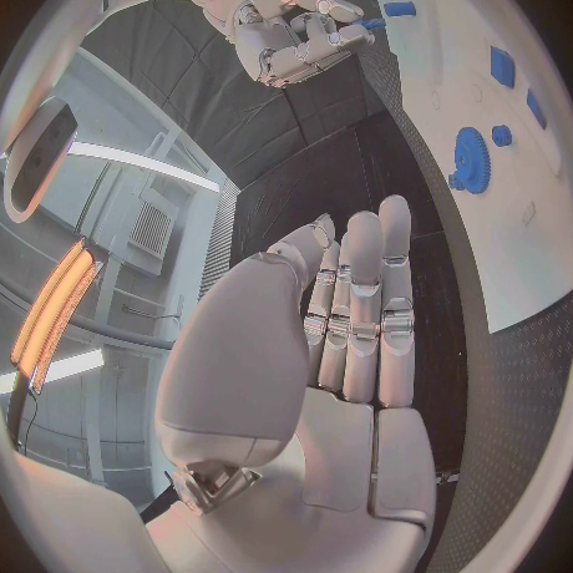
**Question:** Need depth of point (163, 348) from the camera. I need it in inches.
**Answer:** 54.0 in.

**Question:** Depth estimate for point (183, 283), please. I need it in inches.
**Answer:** 67.1 in.

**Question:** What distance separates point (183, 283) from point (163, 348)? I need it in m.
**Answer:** 0.620 m.

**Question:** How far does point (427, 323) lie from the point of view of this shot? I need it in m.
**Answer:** 0.630 m.

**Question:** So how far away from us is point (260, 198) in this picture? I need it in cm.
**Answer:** 126.2 cm.

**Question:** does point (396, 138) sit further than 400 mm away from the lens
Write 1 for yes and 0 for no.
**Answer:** 1

